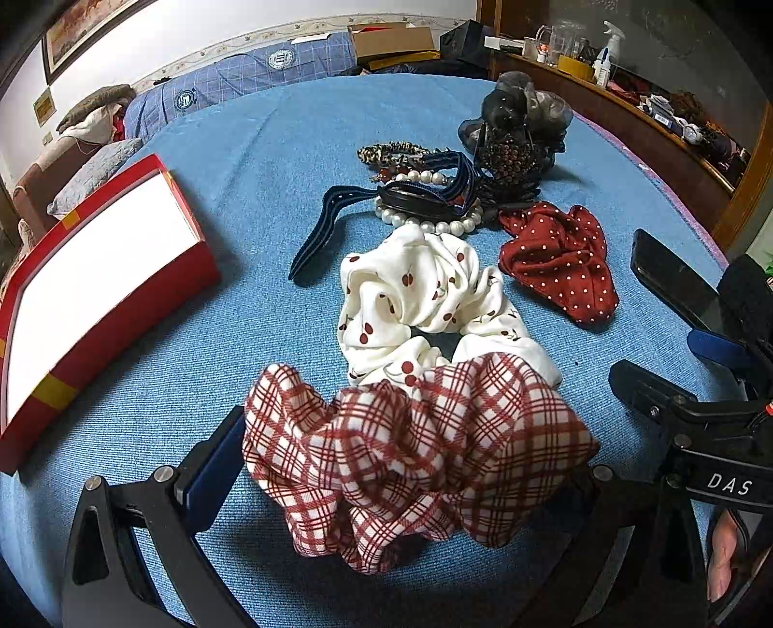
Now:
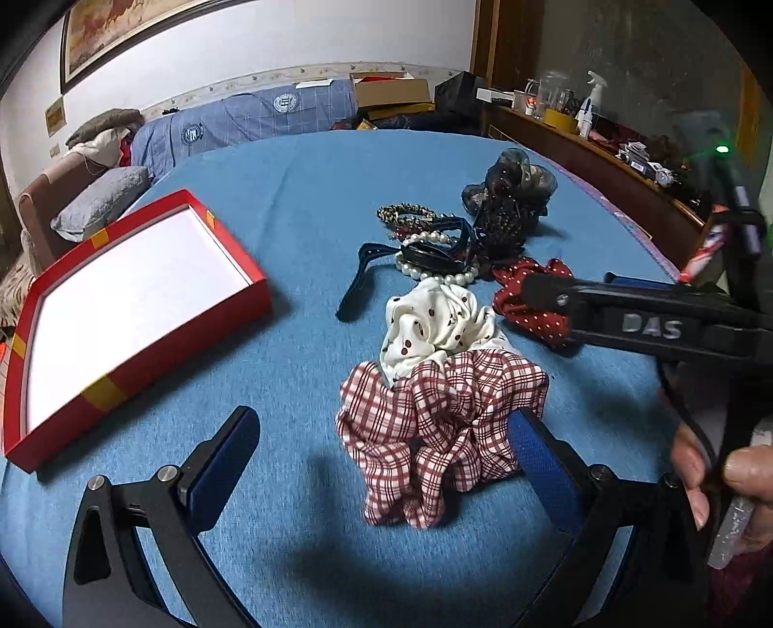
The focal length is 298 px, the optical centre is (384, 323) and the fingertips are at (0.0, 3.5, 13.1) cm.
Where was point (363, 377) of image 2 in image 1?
[271, 390]
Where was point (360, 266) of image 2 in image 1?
[324, 216]
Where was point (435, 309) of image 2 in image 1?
[414, 274]
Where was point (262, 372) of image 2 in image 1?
[202, 357]
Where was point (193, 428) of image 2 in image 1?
[133, 425]
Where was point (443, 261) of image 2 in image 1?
[434, 205]
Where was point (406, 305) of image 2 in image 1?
[367, 268]
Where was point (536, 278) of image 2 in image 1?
[556, 228]
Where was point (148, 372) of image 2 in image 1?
[93, 362]
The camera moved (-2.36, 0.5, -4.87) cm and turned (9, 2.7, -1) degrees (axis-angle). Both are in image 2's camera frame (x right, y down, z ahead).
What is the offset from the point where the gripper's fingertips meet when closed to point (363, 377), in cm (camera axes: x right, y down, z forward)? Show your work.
In image 1: (271, 390)
Lens distortion: small
Corrected for the turn = (271, 390) rotated by (-9, -2.7, 1) degrees = (247, 441)
Shift in x = 247 - 363 = -116 px
Pixels from centre = 247 - 384 = -137 px
Depth = (focal length * move right - pixels from centre * move ahead) / shift = (298 * (-2.36) - (-137) * (-4.87)) / (-116) = (-703.28 - 667.19) / (-116) = -1370.47 / (-116) = 11.8 cm
Right of the camera = (x - centre x) * depth / focal length = (363 - 384) * 11.8 / 298 = -0.8 cm
Down from the camera = (y - centre y) * depth / focal length = (377 - 323) * 11.8 / 298 = 2.1 cm
Offset = (right, down, depth) - fingertips = (-0.8, 2.1, 11.8) - (0.0, 3.5, 13.1) = (-0.8, -1.4, -1.3) cm
Would the fingertips close on that exact spot? maybe
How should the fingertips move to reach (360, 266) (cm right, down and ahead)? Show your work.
In image 1: (324, 216)
Lens distortion: small
Corrected for the turn = (324, 216) rotated by (-9, -2.7, 1) degrees = (314, 265)
Shift in x = 314 - 360 = -46 px
Pixels from centre = 314 - 384 = -70 px
Depth = (focal length * move right - pixels from centre * move ahead) / shift = (298 * (-2.36) - (-70) * (-4.87)) / (-46) = (-703.28 - 340.9) / (-46) = -1044.18 / (-46) = 22.7 cm
Right of the camera = (x - centre x) * depth / focal length = (360 - 384) * 22.7 / 298 = -1.8 cm
Down from the camera = (y - centre y) * depth / focal length = (266 - 323) * 22.7 / 298 = -4.3 cm
Offset = (right, down, depth) - fingertips = (-1.8, -4.3, 22.7) - (0.0, 3.5, 13.1) = (-1.8, -7.8, 9.6) cm
Would the fingertips close on that exact spot? no
